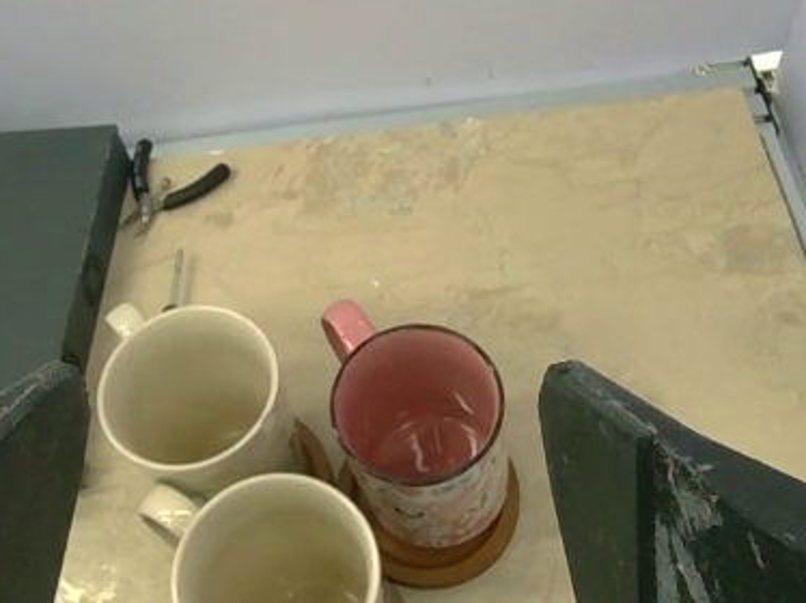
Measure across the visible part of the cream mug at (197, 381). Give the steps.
Physical size: about 9.7 cm
Opposite edges: (195, 491), (200, 306)
Size in the image = sqrt((200 - 195)^2 + (491 - 306)^2) = 185 px
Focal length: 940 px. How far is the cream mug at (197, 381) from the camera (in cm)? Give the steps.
Depth = focal length * physical size / size in the image = 940 * 9.7 / 185 = 49.3 cm
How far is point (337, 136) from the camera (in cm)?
74.2
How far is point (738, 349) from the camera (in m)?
0.59
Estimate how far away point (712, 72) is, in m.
0.72
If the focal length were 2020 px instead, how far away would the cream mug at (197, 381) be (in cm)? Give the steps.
Depth = focal length * physical size / size in the image = 2020 * 9.7 / 185 = 105.9 cm
